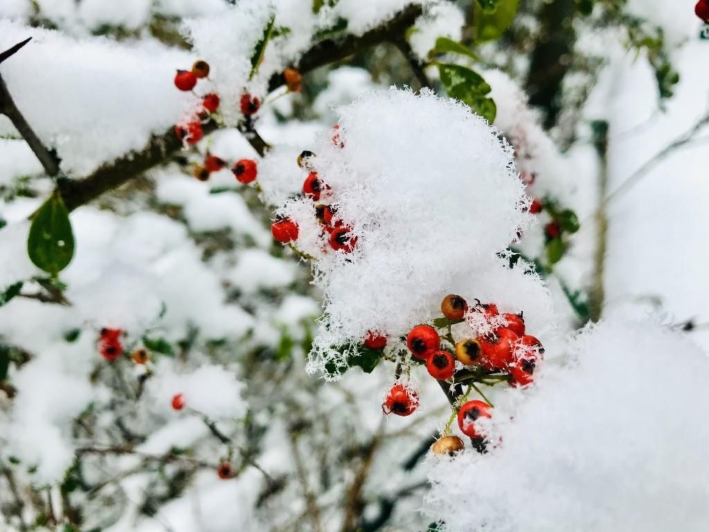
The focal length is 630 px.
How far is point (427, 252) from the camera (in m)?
0.112
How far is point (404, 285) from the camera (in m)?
0.114
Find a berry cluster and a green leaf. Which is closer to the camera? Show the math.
Berry cluster: at (322, 210), depth ≈ 12.6 cm
Green leaf: at (51, 236), depth ≈ 16.5 cm
Compare the depths: 12.6 < 16.5
Closer to the camera: berry cluster
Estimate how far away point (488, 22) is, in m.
0.186
